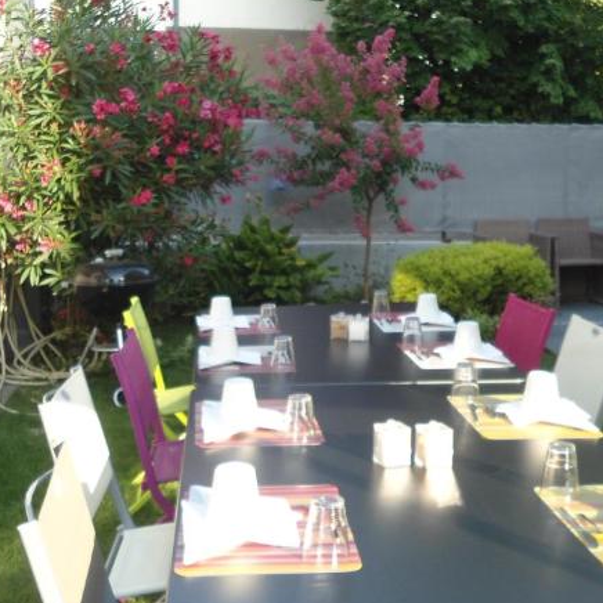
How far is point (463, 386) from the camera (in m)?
3.74
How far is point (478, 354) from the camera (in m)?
4.52
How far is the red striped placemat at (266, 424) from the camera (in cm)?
326.2
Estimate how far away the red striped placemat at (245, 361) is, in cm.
435.2
